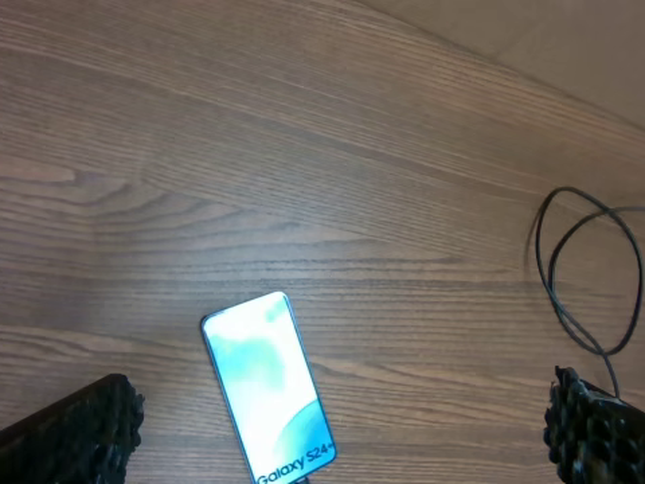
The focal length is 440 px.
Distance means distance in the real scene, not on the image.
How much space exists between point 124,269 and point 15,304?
76 mm

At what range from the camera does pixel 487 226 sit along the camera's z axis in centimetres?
49.1

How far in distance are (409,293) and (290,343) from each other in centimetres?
13.5

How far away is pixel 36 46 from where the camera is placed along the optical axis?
0.360 metres

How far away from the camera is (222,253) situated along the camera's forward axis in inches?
15.21

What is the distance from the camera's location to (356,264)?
0.428 metres

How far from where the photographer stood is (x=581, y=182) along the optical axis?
55.5 cm

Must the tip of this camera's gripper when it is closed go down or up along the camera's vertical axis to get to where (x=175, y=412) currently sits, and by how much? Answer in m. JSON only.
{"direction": "down", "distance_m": 0.103}

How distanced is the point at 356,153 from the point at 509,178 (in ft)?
0.662

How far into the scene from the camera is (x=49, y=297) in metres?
0.338

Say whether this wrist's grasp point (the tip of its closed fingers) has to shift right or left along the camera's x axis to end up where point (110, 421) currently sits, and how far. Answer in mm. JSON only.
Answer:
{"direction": "left", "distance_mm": 47}

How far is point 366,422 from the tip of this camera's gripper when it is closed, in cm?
34.4

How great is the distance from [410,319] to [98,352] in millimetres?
278

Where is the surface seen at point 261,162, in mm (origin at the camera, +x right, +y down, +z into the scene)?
(-56, -74, 410)

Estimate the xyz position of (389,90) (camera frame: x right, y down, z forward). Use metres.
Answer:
(0.072, -0.164, 0.470)

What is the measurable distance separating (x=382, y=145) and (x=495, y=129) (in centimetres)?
16.0

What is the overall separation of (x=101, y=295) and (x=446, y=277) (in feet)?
1.068

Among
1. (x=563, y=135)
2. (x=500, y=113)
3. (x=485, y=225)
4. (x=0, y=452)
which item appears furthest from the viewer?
(x=563, y=135)

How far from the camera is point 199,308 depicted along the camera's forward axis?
37.3cm

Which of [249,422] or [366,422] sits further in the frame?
[366,422]

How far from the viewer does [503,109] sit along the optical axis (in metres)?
0.524

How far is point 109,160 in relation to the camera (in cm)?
36.6

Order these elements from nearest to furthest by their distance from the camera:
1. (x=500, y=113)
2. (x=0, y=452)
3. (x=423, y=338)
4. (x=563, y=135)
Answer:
(x=0, y=452), (x=423, y=338), (x=500, y=113), (x=563, y=135)

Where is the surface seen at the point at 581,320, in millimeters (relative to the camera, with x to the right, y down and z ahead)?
(321, 98, 521)

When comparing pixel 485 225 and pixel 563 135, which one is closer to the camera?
pixel 485 225

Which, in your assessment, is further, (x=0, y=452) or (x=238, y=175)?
(x=238, y=175)

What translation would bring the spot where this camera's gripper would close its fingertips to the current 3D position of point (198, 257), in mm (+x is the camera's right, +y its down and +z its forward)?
(-110, -21, 284)
